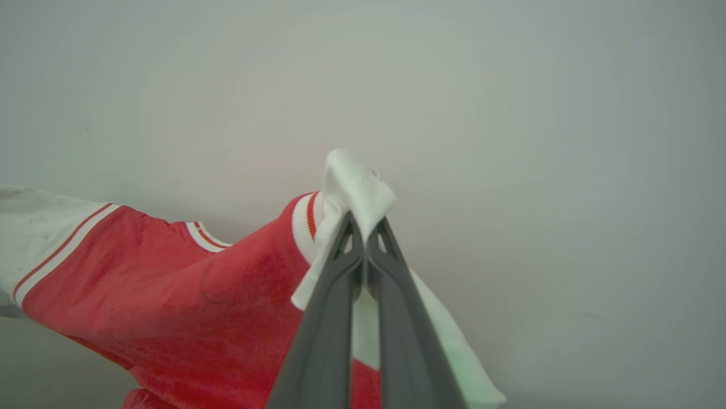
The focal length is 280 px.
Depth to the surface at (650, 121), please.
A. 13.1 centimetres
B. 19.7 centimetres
B.
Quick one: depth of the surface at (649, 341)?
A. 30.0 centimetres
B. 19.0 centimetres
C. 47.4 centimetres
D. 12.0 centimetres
A.
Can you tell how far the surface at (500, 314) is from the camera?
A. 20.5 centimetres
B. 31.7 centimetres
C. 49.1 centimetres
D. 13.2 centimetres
B.
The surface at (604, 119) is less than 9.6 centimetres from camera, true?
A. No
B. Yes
A.
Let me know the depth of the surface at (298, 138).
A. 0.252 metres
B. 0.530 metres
A.
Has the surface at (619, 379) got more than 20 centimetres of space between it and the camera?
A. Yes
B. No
A.
